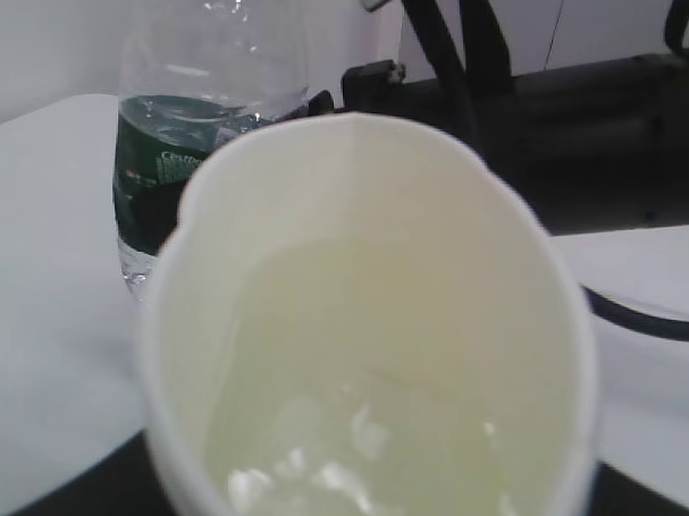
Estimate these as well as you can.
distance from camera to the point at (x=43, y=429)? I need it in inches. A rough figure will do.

approx. 9 in

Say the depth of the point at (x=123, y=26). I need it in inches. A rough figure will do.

approx. 22 in

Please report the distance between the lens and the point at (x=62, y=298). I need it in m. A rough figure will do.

approx. 0.29 m

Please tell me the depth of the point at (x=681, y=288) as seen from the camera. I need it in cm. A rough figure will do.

approx. 34 cm

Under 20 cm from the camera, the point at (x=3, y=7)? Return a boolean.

false

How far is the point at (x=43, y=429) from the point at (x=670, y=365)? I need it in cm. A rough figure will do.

approx. 29 cm

